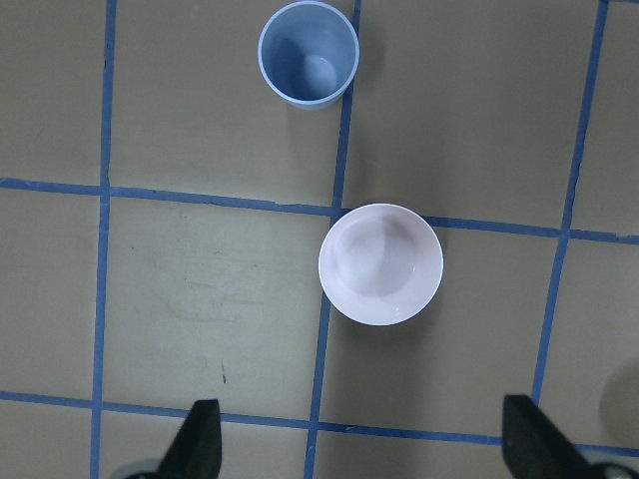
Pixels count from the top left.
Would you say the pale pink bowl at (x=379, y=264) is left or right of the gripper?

right

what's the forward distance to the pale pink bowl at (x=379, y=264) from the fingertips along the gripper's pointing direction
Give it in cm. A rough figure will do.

around 33 centimeters

